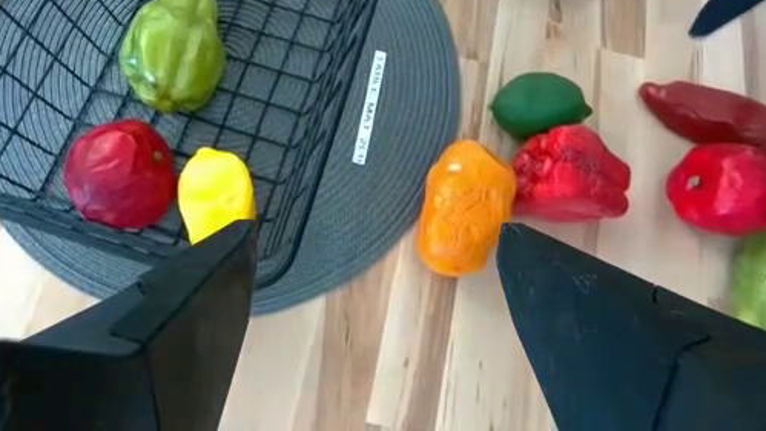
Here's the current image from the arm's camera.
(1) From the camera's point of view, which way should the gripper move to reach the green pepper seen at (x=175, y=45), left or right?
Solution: left
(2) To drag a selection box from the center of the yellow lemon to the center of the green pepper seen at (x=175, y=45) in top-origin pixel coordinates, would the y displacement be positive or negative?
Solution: negative
